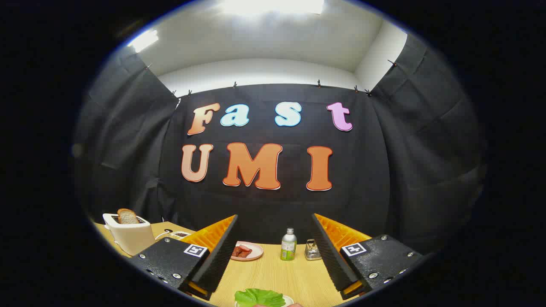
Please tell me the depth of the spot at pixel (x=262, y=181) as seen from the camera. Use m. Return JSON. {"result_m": 0.795}
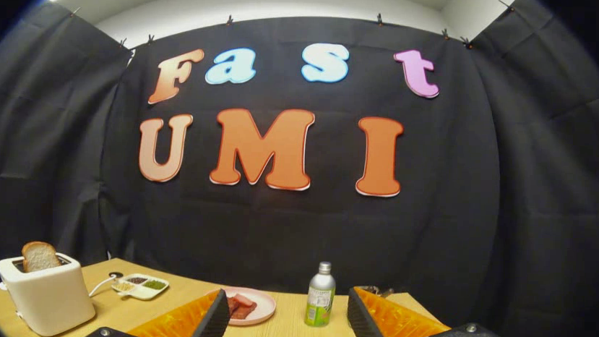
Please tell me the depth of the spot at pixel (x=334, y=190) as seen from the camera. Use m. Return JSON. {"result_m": 0.769}
